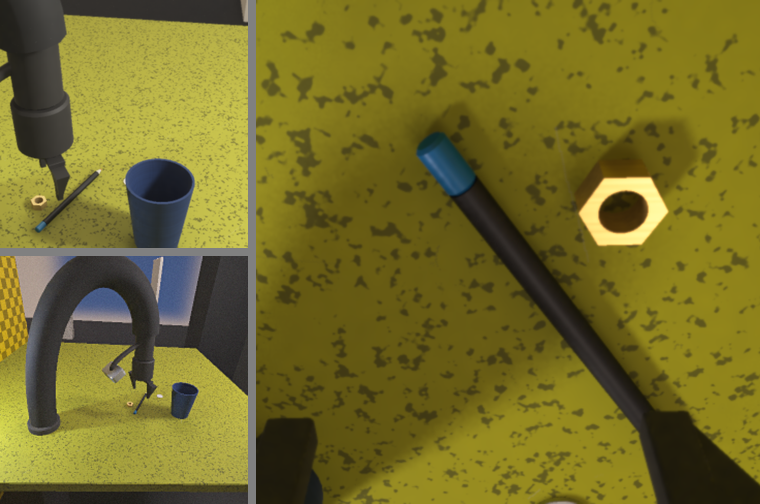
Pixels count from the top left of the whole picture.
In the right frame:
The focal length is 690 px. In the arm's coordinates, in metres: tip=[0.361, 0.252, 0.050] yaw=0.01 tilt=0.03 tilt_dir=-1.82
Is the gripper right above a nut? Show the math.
Nut: pixel (626, 220)
Where the gripper would land: (477, 229)
Offset right in the image ≈ 0.039 m
Offset up in the image ≈ 0.006 m
Image right, in the arm's axes = (cos(yaw), sin(yaw)) = (cos(0.01), sin(0.01)) = (1.000, 0.010)
Image up, in the arm's axes = (-sin(yaw), cos(yaw)) = (-0.010, 1.000)
Move = offset right * image right + offset up * image up = 0.039 * (1.000, 0.010) + 0.006 * (-0.010, 1.000) = (0.039, 0.006) m
Goal = tip + move = (0.361, 0.252) + (0.039, 0.006) = (0.400, 0.258) m
Length of the move = sqrt(0.039^2 + 0.006^2) = 0.039 m
Lined up (within 0.02 m)? 0.039 >= 0.02, so no
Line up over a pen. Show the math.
Pen: pixel (530, 272)
Where the gripper would land: (477, 229)
Offset right in the image ≈ 0.015 m
Offset up in the image ≈ -0.008 m
Image right, in the arm's axes = (cos(yaw), sin(yaw)) = (cos(0.01), sin(0.01)) = (1.000, 0.010)
Image up, in the arm's axes = (-sin(yaw), cos(yaw)) = (-0.010, 1.000)
Move = offset right * image right + offset up * image up = 0.015 * (1.000, 0.010) + (-0.008) * (-0.010, 1.000) = (0.015, -0.008) m
Goal = tip + move = (0.361, 0.252) + (0.015, -0.008) = (0.376, 0.244) m
Length of the move = sqrt(0.015^2 + (-0.008)^2) = 0.017 m
Lined up before moving (within 0.02 m)? 0.017 < 0.02, so yes
